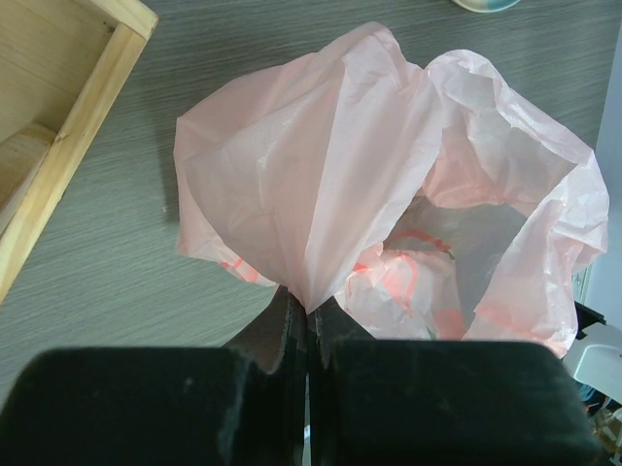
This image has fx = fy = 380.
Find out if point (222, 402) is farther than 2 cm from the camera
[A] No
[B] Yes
B
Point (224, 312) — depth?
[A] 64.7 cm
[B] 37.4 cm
B
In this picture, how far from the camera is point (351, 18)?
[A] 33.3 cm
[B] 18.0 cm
A
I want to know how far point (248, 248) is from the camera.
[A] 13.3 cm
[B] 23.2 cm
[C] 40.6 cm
A
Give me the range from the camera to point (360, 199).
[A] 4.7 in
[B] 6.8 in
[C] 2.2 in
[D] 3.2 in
A
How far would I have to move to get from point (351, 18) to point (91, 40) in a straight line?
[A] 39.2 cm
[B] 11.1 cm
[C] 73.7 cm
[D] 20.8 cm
D
